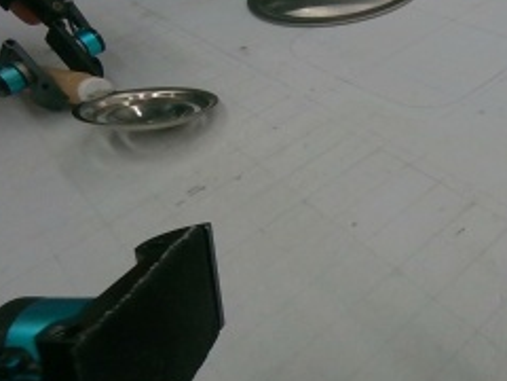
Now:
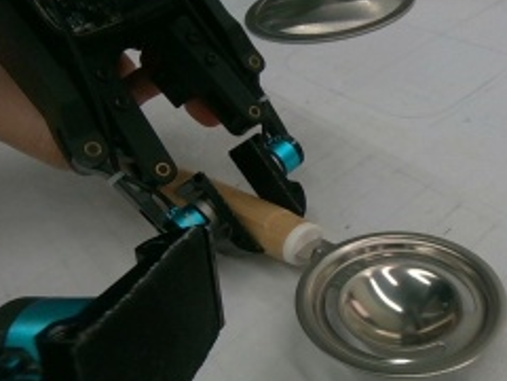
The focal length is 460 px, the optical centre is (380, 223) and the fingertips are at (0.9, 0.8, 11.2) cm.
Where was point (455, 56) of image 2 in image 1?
[467, 43]
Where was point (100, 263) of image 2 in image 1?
[94, 258]
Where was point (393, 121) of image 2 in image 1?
[403, 112]
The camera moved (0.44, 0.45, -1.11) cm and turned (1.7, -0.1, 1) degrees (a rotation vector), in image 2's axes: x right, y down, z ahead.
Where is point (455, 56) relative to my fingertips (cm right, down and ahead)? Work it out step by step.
In image 1: (467, 43)
Lens distortion: small
Without the rotation = (467, 43) rotated by (-1.7, 0.1, -1) degrees = (464, 57)
Parallax in x = 464 − 455 = 9 px, too small to triangulate
Depth ≈ 30.8 cm
Right of the camera = (x − centre x) × depth ÷ focal length = (455 − 380) × 30.8 ÷ 460 = 5.0 cm
Down from the camera = (y − centre y) × depth ÷ focal length = (56 − 223) × 30.8 ÷ 460 = -11.2 cm
From the fingertips = (right, down, depth) − fingertips = (5.0, -11.2, 30.8) − (0.9, 0.8, 11.2) = (4.1, -12.0, 19.6) cm
Would the fingertips close on that exact spot? no
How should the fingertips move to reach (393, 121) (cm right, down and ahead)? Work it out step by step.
In image 1: (403, 112)
Lens distortion: small
Without the rotation = (403, 112) rotated by (-1.7, 0.1, -1) degrees = (402, 126)
Parallax in x = 402 − 393 = 9 px, too small to triangulate
Depth ≈ 26.2 cm
Right of the camera = (x − centre x) × depth ÷ focal length = (393 − 380) × 26.2 ÷ 460 = 0.7 cm
Down from the camera = (y − centre y) × depth ÷ focal length = (121 − 223) × 26.2 ÷ 460 = -5.8 cm
From the fingertips = (right, down, depth) − fingertips = (0.7, -5.8, 26.2) − (0.9, 0.8, 11.2) = (-0.2, -6.6, 15.0) cm
Would the fingertips close on that exact spot? no
